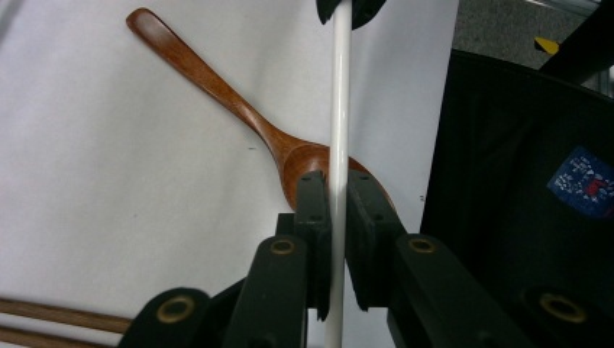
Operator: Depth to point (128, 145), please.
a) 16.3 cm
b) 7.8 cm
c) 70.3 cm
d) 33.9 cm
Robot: a
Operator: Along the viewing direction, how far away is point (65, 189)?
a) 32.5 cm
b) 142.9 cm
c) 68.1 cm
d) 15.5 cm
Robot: d
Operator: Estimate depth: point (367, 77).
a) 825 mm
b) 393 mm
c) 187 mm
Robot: c
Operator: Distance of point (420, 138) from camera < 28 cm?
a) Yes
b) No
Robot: a
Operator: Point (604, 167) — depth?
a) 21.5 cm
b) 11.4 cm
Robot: a
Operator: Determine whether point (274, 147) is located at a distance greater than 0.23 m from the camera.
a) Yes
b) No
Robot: b
